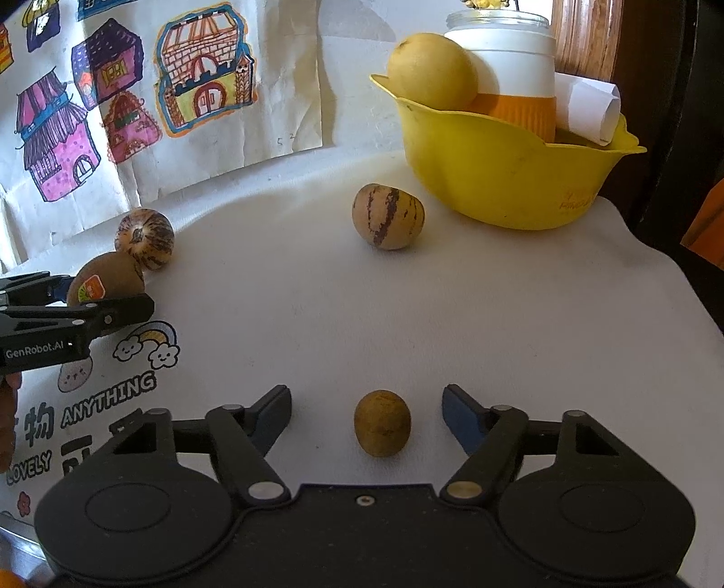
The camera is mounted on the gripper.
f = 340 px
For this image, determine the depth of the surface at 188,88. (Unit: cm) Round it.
It's roughly 20 cm from the lens.
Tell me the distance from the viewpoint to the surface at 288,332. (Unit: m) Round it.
0.19 m.
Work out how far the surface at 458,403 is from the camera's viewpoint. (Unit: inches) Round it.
Its depth is about 5 in.
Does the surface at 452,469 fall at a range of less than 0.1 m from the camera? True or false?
False
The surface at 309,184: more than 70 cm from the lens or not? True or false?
False
